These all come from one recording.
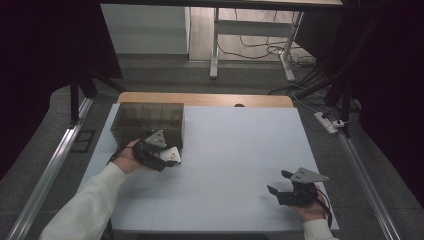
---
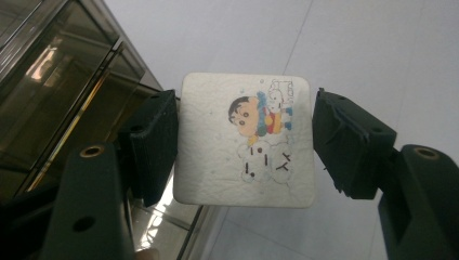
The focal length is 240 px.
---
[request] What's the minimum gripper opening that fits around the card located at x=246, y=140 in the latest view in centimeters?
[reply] around 5.1 centimeters
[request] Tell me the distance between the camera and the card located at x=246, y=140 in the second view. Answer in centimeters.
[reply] around 8.9 centimeters
